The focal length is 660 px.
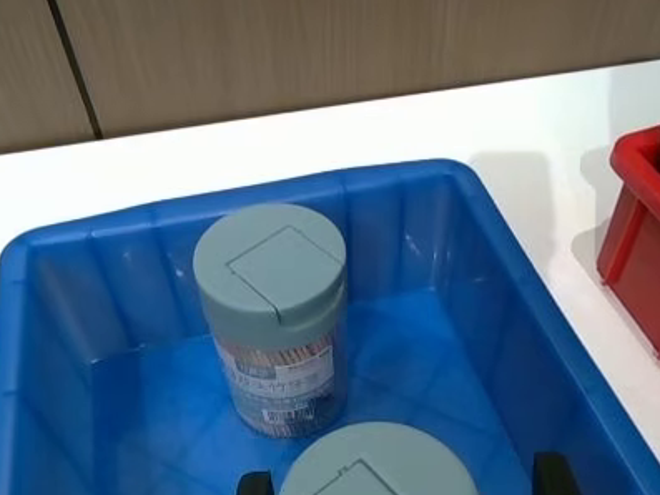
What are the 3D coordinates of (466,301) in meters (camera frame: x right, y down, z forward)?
(0.056, 0.022, 0.263)

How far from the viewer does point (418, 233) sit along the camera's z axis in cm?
27.5

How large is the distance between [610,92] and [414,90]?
13.6cm

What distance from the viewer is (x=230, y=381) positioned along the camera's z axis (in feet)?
0.756

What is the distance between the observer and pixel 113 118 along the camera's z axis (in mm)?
397

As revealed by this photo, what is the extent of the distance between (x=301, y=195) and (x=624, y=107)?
0.928 ft

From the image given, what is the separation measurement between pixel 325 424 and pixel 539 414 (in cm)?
8.0

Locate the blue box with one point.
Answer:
(243, 206)

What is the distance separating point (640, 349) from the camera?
0.281m

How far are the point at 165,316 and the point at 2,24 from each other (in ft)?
0.620

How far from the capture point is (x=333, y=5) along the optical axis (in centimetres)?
38.2

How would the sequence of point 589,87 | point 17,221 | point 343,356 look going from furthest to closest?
point 589,87 > point 17,221 > point 343,356

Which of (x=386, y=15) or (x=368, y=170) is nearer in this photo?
(x=368, y=170)

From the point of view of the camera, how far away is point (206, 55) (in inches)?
15.15

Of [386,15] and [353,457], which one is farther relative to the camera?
[386,15]

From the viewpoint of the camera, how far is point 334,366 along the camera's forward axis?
226 millimetres

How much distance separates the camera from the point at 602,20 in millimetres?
435

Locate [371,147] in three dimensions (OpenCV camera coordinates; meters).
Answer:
(0.025, -0.060, 0.393)
